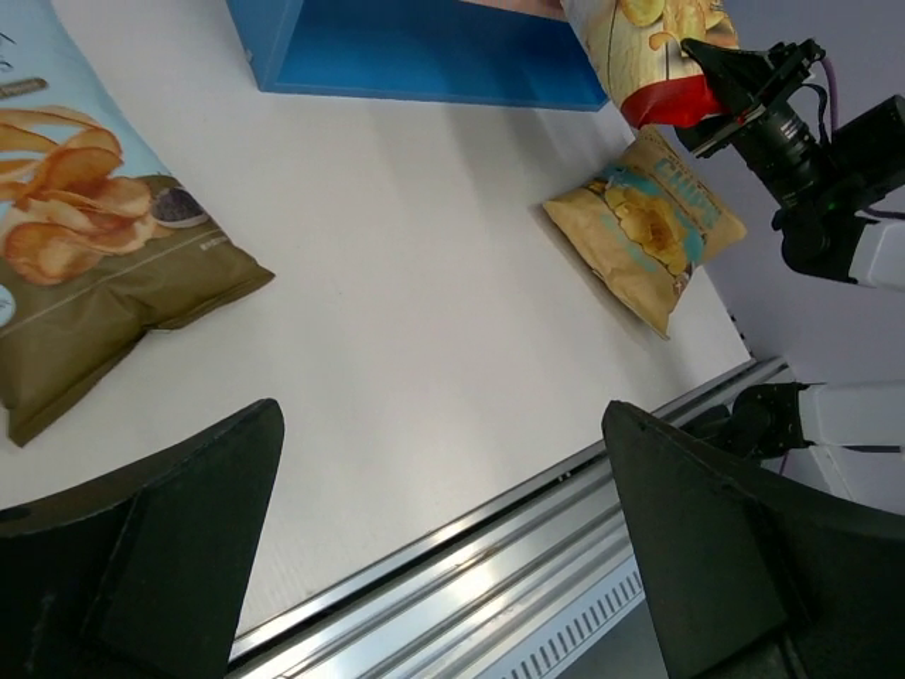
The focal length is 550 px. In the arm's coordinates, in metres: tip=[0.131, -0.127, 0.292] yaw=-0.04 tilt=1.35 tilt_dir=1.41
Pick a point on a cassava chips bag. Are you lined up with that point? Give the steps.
Cassava chips bag: at (111, 255)
Spot straight below the gripper: (243, 529)
Error right in the image ≈ -0.115 m
Error up in the image ≈ 0.143 m
Image right, in the arm's axes = (cos(yaw), sin(yaw)) = (cos(-0.04), sin(-0.04)) = (0.999, -0.040)
Image up, in the arm's axes = (-sin(yaw), cos(yaw)) = (0.040, 0.999)
Move = error right × image right + error up × image up = -0.115 × (0.999, -0.040) + 0.143 × (0.040, 0.999) = (-0.109, 0.147) m
Goal = tip + move = (0.131, -0.127) + (-0.109, 0.147) = (0.022, 0.020) m
Distance to move = √((-0.109)² + 0.147²) = 0.183 m
Lined up (within 0.02 m)? 0.183 ≥ 0.02, so no
